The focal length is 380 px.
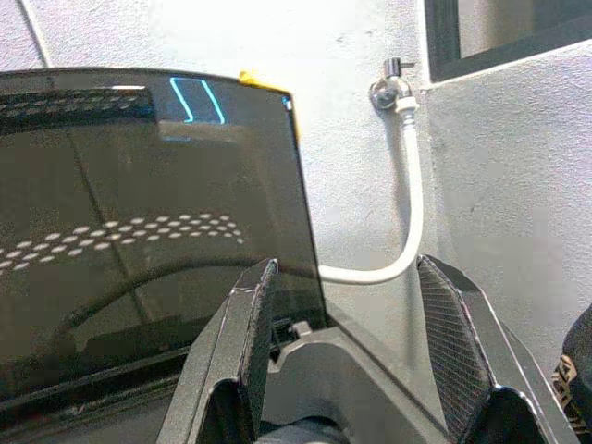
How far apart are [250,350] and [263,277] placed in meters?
0.023

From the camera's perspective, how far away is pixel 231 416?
70 mm

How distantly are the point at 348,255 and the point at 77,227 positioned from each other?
0.453 m

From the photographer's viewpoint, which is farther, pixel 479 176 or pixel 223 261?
pixel 479 176

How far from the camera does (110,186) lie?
36.1 centimetres

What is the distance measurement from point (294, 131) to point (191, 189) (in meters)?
0.126

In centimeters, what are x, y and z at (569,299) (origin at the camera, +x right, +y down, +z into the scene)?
(39.8, 11.5, 55.3)

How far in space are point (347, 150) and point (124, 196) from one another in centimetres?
40.4

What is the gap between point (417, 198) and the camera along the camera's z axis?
0.602m

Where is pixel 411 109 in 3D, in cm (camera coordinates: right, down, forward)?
(18.8, -18.8, 63.4)

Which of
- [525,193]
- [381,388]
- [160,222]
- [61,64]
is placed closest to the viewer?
[381,388]

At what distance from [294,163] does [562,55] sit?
40.4 cm

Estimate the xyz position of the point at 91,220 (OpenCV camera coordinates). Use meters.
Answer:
(-0.200, -0.001, 0.360)

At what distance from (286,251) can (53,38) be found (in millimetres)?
415

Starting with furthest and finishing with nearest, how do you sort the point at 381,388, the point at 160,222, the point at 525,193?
the point at 525,193, the point at 160,222, the point at 381,388

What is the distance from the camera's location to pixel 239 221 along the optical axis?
405 millimetres

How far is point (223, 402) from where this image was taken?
0.225 ft

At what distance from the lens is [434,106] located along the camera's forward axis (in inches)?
28.49

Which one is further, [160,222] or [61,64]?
[61,64]

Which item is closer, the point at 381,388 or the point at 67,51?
the point at 381,388

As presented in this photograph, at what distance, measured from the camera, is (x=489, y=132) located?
0.626 metres

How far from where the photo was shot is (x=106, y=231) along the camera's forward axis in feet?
1.203

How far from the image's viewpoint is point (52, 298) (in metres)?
0.360
